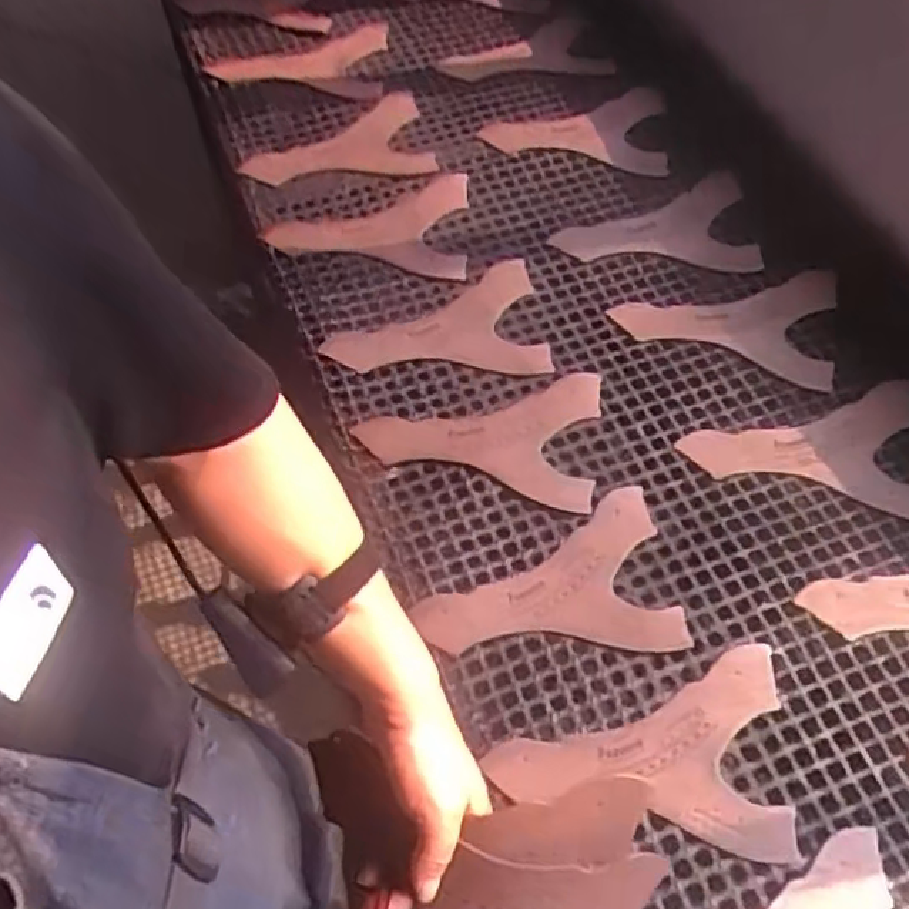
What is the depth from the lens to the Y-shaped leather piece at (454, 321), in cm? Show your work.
Opposite edges: (318, 352), (533, 291)
Actual size across the view ≈ 22.0 cm
Apparent size = sqrt((533 - 318)^2 + (352 - 291)^2) = 223 px
Focal length ≈ 900 px
Distance = focal length * actual size / apparent size = 900 * 22.0 / 223 = 88.8 cm
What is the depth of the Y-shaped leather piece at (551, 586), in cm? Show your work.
Opposite edges: (410, 613), (656, 532)
Actual size across the view ≈ 21.5 cm
Apparent size = sqrt((656 - 410)^2 + (613 - 532)^2) = 259 px
Distance = focal length * actual size / apparent size = 900 * 21.5 / 259 = 74.7 cm
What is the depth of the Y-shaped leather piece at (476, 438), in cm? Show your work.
Opposite edges: (381, 463), (593, 480)
Actual size across the view ≈ 19.7 cm
Apparent size = sqrt((593 - 381)^2 + (480 - 463)^2) = 213 px
Distance = focal length * actual size / apparent size = 900 * 19.7 / 213 = 83.2 cm
